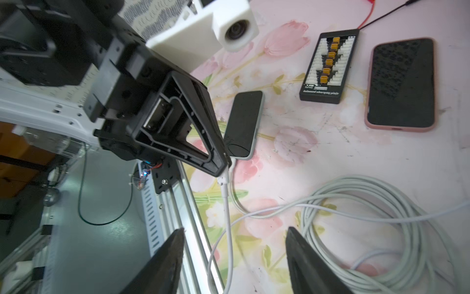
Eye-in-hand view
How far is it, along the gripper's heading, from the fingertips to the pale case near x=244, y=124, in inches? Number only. 10.5
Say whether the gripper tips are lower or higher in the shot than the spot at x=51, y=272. higher
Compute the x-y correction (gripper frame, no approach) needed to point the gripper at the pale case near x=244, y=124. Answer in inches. right: 0.9, then down: 1.3
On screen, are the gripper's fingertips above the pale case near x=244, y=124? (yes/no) no
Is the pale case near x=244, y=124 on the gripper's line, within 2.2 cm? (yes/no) no
